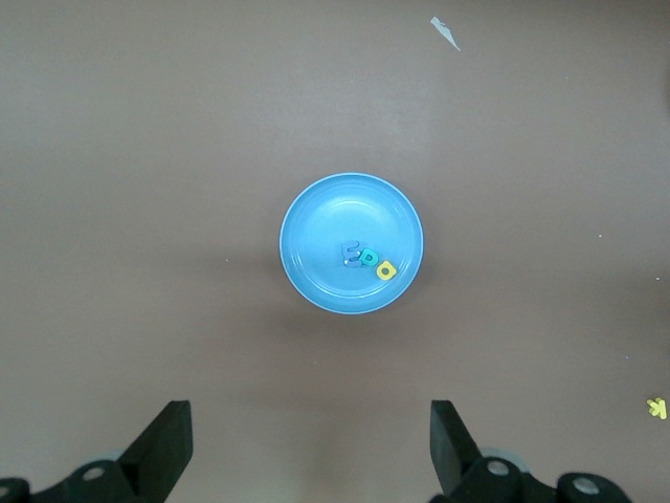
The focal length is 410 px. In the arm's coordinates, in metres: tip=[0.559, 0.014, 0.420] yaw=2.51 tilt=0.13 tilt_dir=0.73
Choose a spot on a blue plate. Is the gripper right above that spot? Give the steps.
Blue plate: pixel (345, 210)
Going straight down, the gripper lands at: (338, 235)
Gap right in the image ~ 0.011 m
Gap up in the image ~ 0.036 m
Image right, in the arm's axes = (cos(yaw), sin(yaw)) = (cos(2.51), sin(2.51)) = (-0.807, 0.590)
Image up, in the arm's axes = (-sin(yaw), cos(yaw)) = (-0.590, -0.807)
Move = gap right * image right + gap up * image up = 0.011 * (-0.807, 0.590) + 0.036 * (-0.590, -0.807) = (-0.030, -0.023) m
New position = tip + move = (0.559, 0.014) + (-0.030, -0.023) = (0.529, -0.009) m
Distance to move = sqrt((-0.030)**2 + (-0.023)**2) = 0.038 m
Lined up (within 0.02 m)? 0.038 >= 0.02, so no
